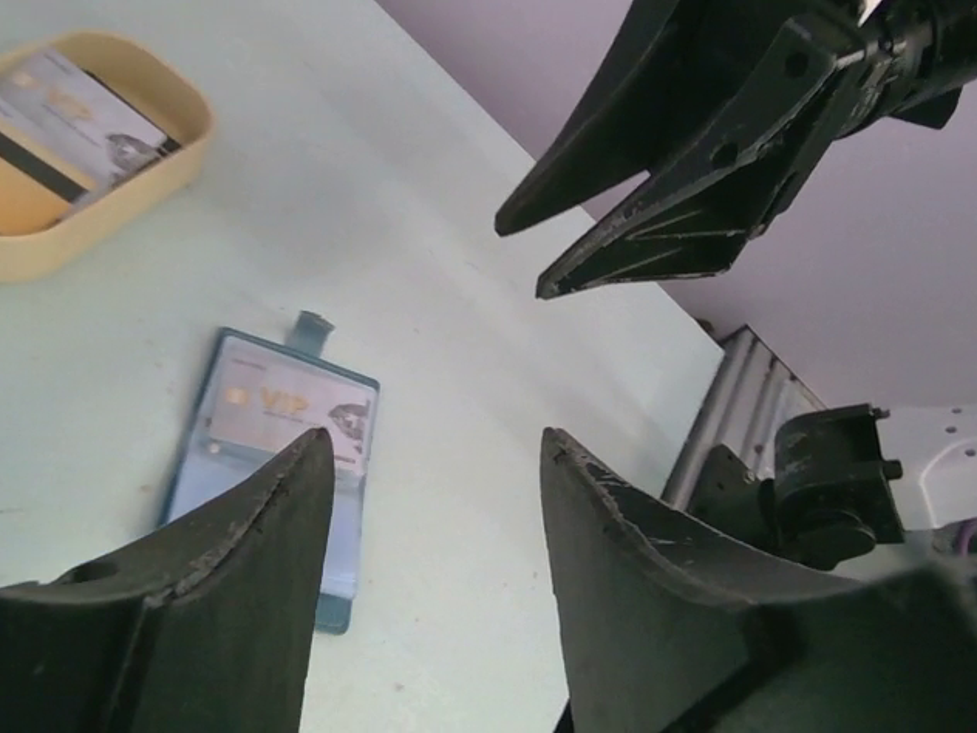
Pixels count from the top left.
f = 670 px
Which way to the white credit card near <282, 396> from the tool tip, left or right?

left

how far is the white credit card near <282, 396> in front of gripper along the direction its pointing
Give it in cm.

14.3 centimeters

